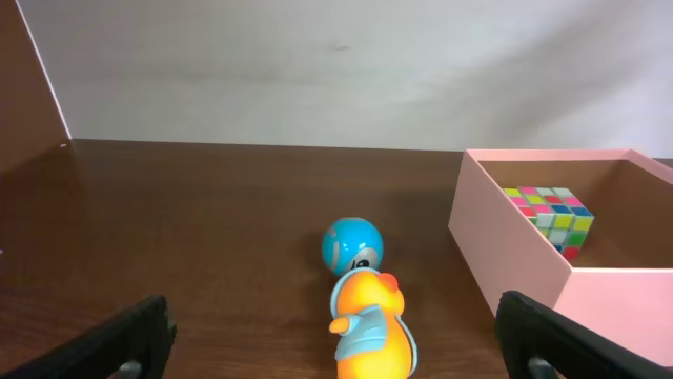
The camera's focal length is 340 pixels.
Relative to the duck, the gripper is on the left.
Decreasing the gripper's distance from the blue ball requires a lateral move to the right.
Along the image's vertical axis, the blue ball is displaced from the duck in this direction: up.
